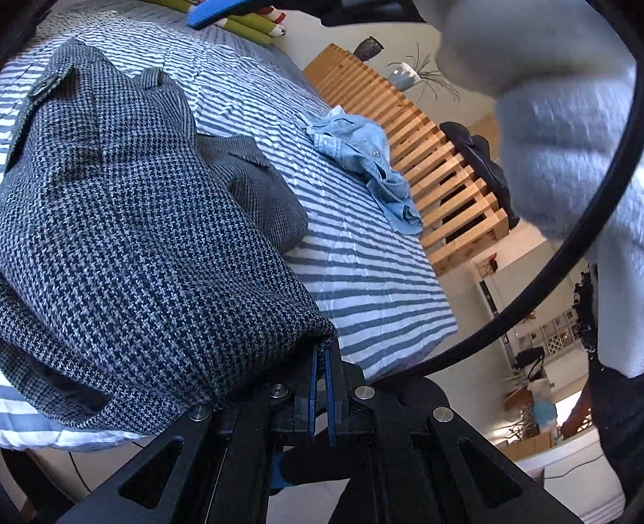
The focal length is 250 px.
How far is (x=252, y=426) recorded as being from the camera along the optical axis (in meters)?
0.063

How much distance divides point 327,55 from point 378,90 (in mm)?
534

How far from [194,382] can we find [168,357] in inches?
0.46

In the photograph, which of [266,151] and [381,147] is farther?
[381,147]

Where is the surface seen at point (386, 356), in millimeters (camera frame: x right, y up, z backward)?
(82, -118, -298)

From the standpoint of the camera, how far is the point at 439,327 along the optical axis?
476 millimetres

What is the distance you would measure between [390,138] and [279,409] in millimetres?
1100

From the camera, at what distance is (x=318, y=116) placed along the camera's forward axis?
2.149 feet

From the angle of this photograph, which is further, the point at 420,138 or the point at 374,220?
the point at 420,138

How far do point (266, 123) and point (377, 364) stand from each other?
420 mm

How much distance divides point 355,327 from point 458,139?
0.842 meters

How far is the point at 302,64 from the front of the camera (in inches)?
56.90

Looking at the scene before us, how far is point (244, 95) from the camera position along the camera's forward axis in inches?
16.10

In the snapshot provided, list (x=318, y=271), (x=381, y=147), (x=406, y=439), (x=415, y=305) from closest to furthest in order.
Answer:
(x=406, y=439) → (x=318, y=271) → (x=415, y=305) → (x=381, y=147)

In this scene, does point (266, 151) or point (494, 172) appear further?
point (494, 172)

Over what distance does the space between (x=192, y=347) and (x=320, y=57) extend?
1.721 metres

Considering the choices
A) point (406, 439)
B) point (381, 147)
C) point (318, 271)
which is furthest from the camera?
point (381, 147)

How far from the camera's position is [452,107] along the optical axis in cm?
216.5

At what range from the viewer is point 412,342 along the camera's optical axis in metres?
0.360

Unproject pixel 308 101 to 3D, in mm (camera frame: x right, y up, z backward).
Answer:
(-40, 511, -689)

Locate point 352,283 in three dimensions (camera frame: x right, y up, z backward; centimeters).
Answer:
(3.9, -2.7, -32.0)

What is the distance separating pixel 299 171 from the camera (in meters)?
0.380

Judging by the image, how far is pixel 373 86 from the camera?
98.9 cm
